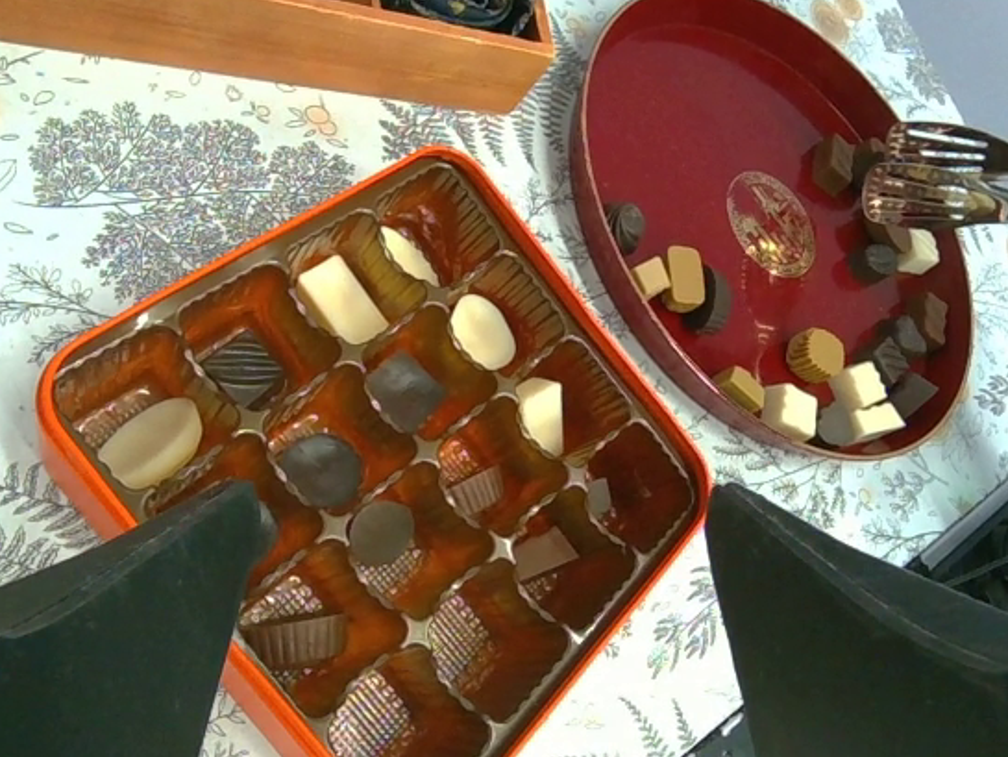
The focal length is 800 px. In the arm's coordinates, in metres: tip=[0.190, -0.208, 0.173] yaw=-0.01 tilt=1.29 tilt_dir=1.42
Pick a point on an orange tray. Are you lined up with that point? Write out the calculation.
Orange tray: at (400, 724)
Where the gripper would land if it went straight down: (294, 591)
Offset right in the picture: about 0.044 m
Offset up in the picture: about -0.043 m
Picture right, in the arm's axes = (cos(yaw), sin(yaw)) = (cos(-0.01), sin(-0.01)) = (1.000, -0.010)
Picture up, in the arm's axes = (-sin(yaw), cos(yaw)) = (0.010, 1.000)
Move = offset right * picture right + offset up * picture up = 0.044 * (1.000, -0.010) + (-0.043) * (0.010, 1.000) = (0.044, -0.043) m
New position = tip + move = (0.190, -0.208) + (0.044, -0.043) = (0.234, -0.251) m
Distance to move = sqrt(0.044^2 + (-0.043)^2) = 0.062 m
Lined up (within 0.02 m)? 0.062 >= 0.02, so no
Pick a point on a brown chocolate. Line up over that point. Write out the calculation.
Brown chocolate: at (705, 321)
Where the gripper would land if it went straight down: (294, 591)
Offset right in the picture: about 0.194 m
Offset up in the picture: about 0.146 m
Picture right, in the arm's axes = (cos(yaw), sin(yaw)) = (cos(-0.01), sin(-0.01)) = (1.000, -0.010)
Picture up, in the arm's axes = (-sin(yaw), cos(yaw)) = (0.010, 1.000)
Move = offset right * picture right + offset up * picture up = 0.194 * (1.000, -0.010) + 0.146 * (0.010, 1.000) = (0.195, 0.144) m
New position = tip + move = (0.190, -0.208) + (0.195, 0.144) = (0.385, -0.064) m
Distance to move = sqrt(0.195^2 + 0.144^2) = 0.242 m
Lined up before the move (within 0.02 m)? 0.242 >= 0.02, so no
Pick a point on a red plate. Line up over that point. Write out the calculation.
Red plate: at (722, 86)
Where the gripper would land if it went straight down: (294, 591)
Offset right in the picture: about 0.239 m
Offset up in the picture: about 0.327 m
Picture right, in the arm's axes = (cos(yaw), sin(yaw)) = (cos(-0.01), sin(-0.01)) = (1.000, -0.010)
Picture up, in the arm's axes = (-sin(yaw), cos(yaw)) = (0.010, 1.000)
Move = offset right * picture right + offset up * picture up = 0.239 * (1.000, -0.010) + 0.327 * (0.010, 1.000) = (0.242, 0.325) m
New position = tip + move = (0.190, -0.208) + (0.242, 0.325) = (0.432, 0.117) m
Distance to move = sqrt(0.242^2 + 0.325^2) = 0.405 m
Lined up before the move (within 0.02 m)? 0.405 >= 0.02, so no
